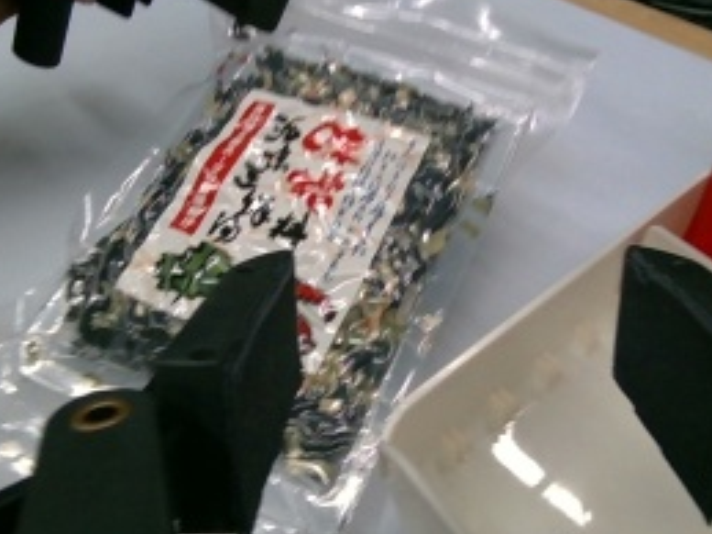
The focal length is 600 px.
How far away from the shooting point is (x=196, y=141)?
0.30 m

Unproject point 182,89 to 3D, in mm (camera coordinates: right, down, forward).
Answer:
(-118, -122, 418)

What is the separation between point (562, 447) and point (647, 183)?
6.75 inches

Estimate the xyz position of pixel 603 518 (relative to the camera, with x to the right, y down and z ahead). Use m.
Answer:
(0.088, 0.089, 0.207)

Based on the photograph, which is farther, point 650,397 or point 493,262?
point 493,262

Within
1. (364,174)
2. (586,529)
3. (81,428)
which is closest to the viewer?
(81,428)

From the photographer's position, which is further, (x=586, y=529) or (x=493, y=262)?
(x=493, y=262)

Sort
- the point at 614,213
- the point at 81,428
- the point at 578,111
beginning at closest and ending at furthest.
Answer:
the point at 81,428, the point at 614,213, the point at 578,111

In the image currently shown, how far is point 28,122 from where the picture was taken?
40.6 centimetres

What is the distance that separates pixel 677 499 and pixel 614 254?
0.302 ft

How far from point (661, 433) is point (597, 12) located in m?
0.47

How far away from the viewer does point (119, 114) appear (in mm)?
404

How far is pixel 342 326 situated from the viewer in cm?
25.3

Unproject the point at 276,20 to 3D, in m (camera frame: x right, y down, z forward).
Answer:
(-0.041, -0.128, 0.310)

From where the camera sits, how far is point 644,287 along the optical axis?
0.09 m

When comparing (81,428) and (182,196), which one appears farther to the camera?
(182,196)

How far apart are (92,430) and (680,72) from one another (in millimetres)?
433

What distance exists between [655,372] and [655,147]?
0.30 metres

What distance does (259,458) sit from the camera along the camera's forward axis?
78 mm

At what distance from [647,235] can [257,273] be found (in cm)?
18.4

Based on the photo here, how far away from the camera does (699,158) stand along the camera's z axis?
1.079 ft

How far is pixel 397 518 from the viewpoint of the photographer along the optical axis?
217 millimetres

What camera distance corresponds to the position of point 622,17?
0.45m
